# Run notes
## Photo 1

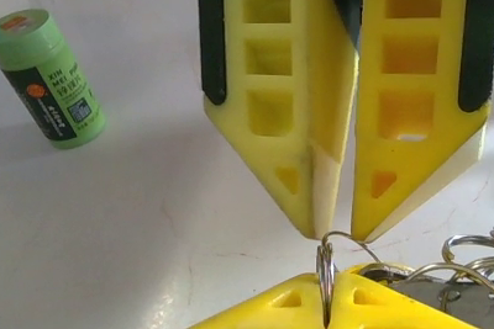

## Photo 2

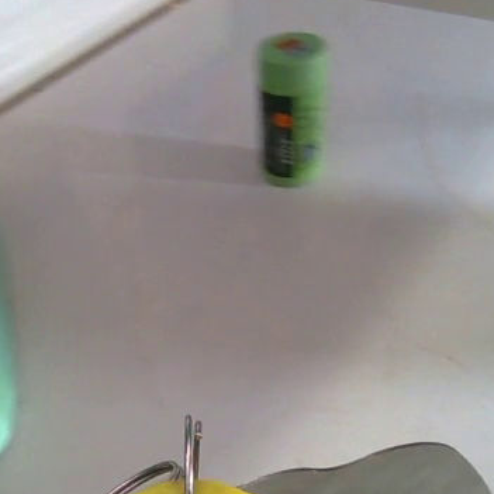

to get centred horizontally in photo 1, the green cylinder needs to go right.
